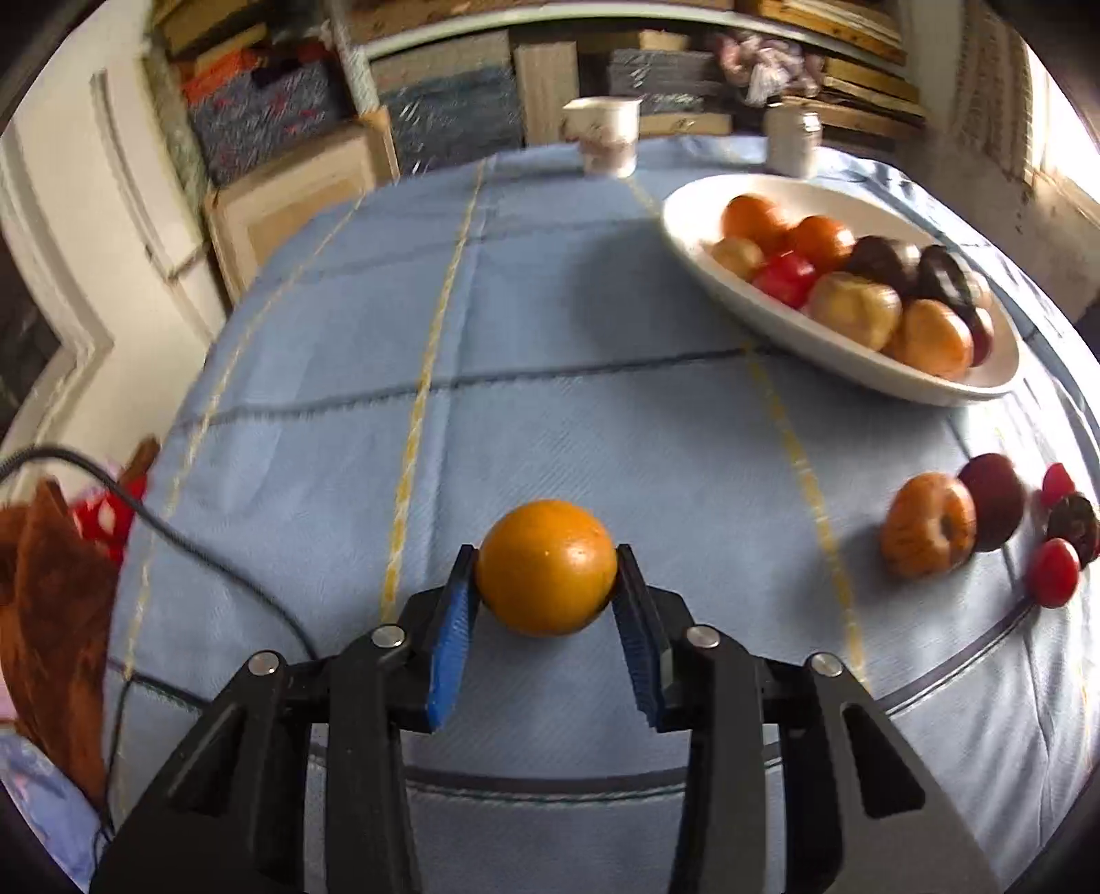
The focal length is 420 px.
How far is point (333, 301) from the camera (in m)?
0.263
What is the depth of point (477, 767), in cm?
9.8
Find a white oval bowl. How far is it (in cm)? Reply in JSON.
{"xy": [693, 209], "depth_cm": 22.8}
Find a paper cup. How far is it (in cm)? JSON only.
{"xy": [601, 122], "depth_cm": 30.6}
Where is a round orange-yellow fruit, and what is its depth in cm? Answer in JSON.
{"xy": [548, 563], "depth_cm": 9.3}
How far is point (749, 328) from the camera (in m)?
0.190
